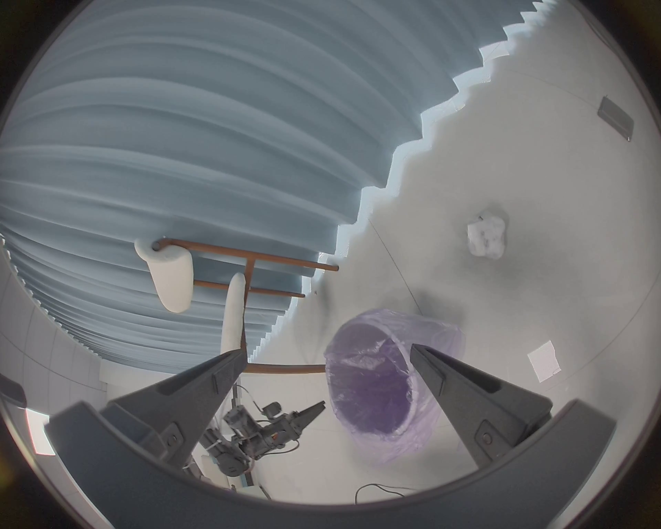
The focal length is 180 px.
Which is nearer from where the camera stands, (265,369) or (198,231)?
(265,369)

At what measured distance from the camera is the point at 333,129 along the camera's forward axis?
1.471ft

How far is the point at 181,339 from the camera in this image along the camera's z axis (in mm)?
1174

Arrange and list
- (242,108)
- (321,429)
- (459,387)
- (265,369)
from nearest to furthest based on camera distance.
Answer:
1. (459,387)
2. (242,108)
3. (265,369)
4. (321,429)

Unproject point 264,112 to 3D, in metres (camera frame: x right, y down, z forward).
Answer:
(-0.163, -0.380, 0.347)

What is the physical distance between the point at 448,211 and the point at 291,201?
49.6 centimetres

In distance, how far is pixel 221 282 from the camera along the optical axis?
0.773 meters

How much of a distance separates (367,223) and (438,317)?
0.447m

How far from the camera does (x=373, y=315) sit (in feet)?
1.013

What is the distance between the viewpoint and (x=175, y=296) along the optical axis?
60.5cm

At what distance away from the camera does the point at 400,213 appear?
575mm

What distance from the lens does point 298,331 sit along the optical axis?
1034 mm

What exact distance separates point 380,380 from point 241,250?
1.908ft

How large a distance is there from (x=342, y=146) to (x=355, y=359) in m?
0.573

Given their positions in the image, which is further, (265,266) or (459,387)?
(265,266)

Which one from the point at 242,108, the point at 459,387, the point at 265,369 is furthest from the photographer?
the point at 265,369

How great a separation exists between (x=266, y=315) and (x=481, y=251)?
1218 mm

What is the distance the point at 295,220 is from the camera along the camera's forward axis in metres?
0.693

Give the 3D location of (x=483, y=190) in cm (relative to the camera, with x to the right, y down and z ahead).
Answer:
(39.1, -18.7, 34.6)

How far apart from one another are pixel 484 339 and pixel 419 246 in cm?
30.8

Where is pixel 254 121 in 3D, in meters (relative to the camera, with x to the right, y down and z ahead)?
(-0.196, -0.373, 0.365)

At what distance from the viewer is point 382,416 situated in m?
0.276

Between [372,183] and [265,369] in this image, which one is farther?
[372,183]
